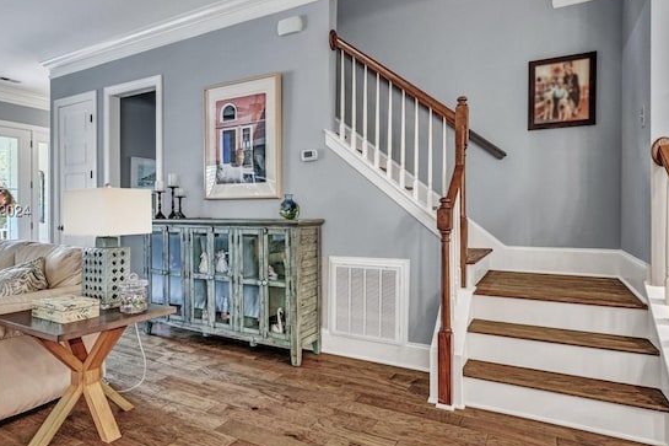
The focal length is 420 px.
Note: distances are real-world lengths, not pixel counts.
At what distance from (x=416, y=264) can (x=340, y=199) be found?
780 mm

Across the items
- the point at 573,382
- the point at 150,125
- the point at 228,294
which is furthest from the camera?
the point at 150,125

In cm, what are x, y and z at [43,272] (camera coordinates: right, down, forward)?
(-175, 30, 253)

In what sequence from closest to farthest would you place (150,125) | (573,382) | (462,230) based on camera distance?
(573,382)
(462,230)
(150,125)

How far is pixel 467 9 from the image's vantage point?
367 centimetres

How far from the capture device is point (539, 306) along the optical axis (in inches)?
106

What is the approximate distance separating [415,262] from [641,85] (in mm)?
1810

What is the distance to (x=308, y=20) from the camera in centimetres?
345

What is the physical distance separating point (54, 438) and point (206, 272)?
5.18 feet

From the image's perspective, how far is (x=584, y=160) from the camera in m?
3.36

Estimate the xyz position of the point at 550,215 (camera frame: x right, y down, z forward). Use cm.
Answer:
(176, -6, 349)

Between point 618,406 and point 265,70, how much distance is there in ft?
11.1

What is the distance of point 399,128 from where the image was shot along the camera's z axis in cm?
396

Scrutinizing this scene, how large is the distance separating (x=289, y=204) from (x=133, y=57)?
2721 millimetres

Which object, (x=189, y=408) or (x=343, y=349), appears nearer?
(x=189, y=408)

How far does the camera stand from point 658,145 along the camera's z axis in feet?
7.79

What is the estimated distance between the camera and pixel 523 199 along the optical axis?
3570 millimetres

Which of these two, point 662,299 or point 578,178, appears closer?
point 662,299

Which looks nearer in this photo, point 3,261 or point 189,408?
point 189,408

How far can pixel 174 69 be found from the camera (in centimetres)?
421

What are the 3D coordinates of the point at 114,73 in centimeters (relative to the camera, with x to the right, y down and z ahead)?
(-247, -168, 467)

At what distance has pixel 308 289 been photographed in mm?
3236

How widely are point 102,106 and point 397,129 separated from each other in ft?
11.1
